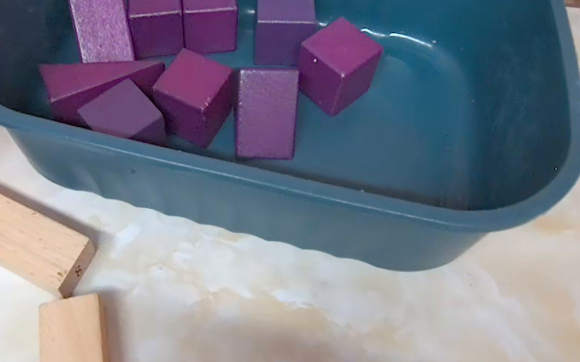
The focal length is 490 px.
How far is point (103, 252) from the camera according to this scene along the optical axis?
214 mm

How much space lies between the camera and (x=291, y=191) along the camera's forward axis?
6.66 inches

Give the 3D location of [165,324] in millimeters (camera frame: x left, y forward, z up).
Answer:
(54, 202, -57)

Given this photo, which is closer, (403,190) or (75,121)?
(75,121)

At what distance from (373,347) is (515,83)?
0.127 metres

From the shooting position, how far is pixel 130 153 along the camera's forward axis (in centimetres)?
16.6

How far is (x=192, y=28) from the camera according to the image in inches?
10.49

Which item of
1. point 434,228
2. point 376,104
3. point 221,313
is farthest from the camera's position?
point 376,104

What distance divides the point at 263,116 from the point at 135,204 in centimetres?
7.4

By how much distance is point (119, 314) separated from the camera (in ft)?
0.659

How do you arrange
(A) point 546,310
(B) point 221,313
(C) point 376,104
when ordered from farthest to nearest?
(C) point 376,104 → (A) point 546,310 → (B) point 221,313

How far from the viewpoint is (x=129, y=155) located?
16.6 centimetres

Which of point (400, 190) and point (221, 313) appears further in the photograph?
point (400, 190)

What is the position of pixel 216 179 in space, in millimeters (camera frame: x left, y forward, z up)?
(27, 169, 1)

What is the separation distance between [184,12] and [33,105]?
9.3cm

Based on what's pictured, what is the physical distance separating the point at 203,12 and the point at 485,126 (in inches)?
5.90

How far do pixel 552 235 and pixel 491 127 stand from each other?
0.052 m

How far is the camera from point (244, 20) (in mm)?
297

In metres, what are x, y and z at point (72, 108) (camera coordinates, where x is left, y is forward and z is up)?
(0.106, 0.222, 0.033)

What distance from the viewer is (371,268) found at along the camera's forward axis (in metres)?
0.232

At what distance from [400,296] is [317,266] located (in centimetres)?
3.6

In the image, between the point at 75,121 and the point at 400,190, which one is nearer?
the point at 75,121

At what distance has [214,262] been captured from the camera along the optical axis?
0.723 feet
